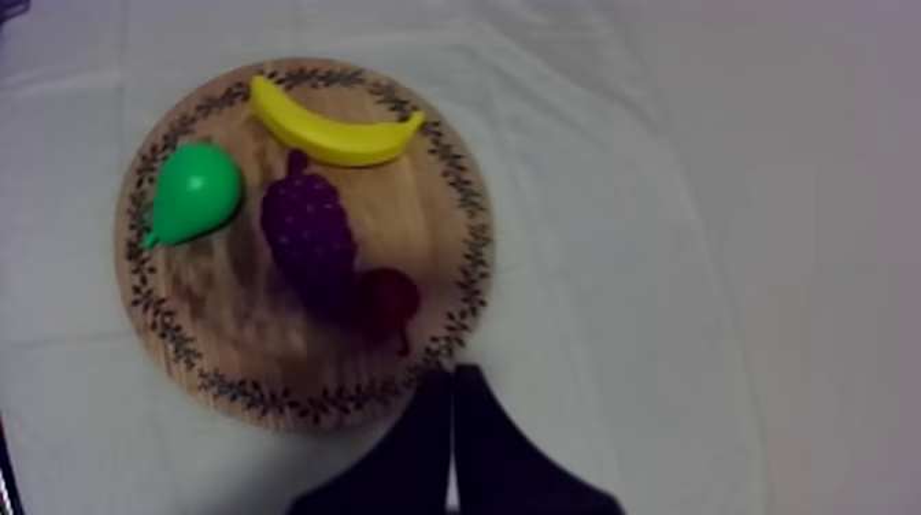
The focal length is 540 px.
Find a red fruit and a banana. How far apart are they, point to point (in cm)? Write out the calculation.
Red fruit: pixel (385, 297), depth ≈ 36.3 cm
Banana: pixel (340, 144), depth ≈ 38.8 cm
Gap across the image ≈ 12.0 cm
Depth gap = 38.8 - 36.3 = 2.5 cm
Total distance = √(gap across the image² + depth gap²) = √(12.0² + 2.5²) = 12.3 cm
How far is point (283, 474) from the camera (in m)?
0.350
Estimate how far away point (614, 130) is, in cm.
50.6
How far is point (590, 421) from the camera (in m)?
0.431
